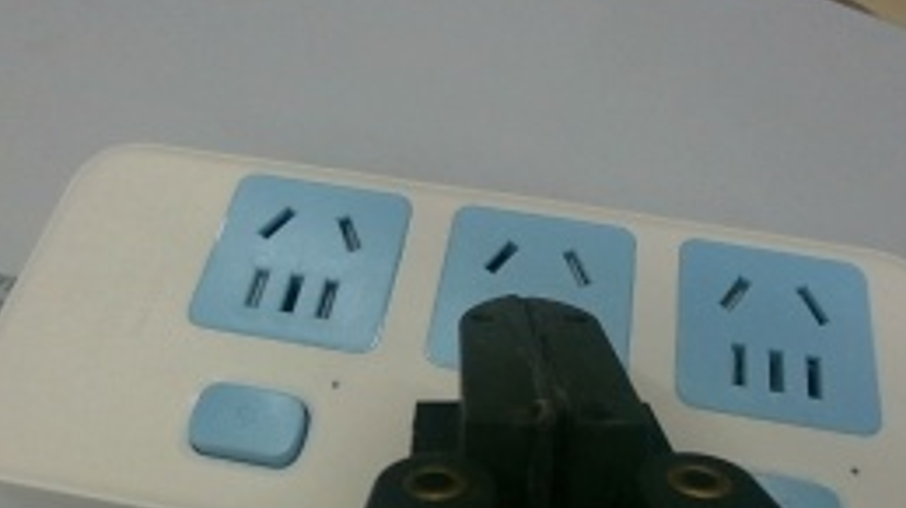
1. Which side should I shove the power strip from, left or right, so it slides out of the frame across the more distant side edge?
left
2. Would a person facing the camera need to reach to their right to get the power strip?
yes
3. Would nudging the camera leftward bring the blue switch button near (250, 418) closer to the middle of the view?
yes
